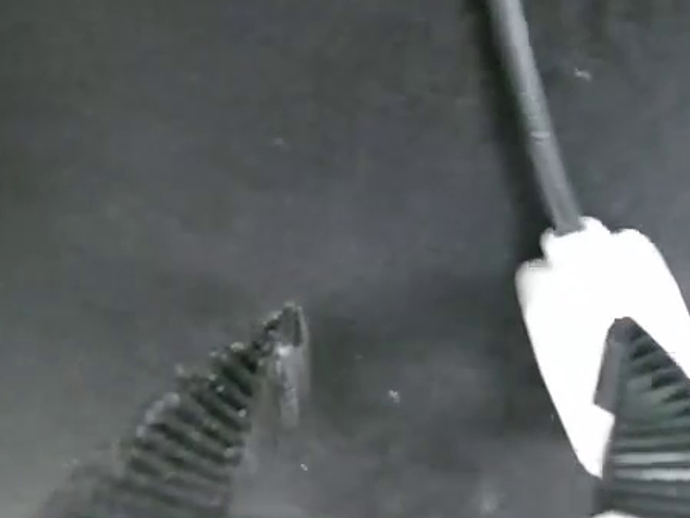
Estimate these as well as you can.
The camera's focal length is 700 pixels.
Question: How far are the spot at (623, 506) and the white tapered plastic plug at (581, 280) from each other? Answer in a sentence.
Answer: The 3D distance between the spot at (623, 506) and the white tapered plastic plug at (581, 280) comes to 64 millimetres.

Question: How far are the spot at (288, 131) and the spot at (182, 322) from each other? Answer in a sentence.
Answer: The 3D distance between the spot at (288, 131) and the spot at (182, 322) comes to 53 millimetres.

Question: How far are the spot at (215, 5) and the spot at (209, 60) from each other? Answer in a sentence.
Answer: The 3D distance between the spot at (215, 5) and the spot at (209, 60) comes to 10 millimetres.

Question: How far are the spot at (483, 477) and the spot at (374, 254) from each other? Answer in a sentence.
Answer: The 3D distance between the spot at (483, 477) and the spot at (374, 254) comes to 72 millimetres.

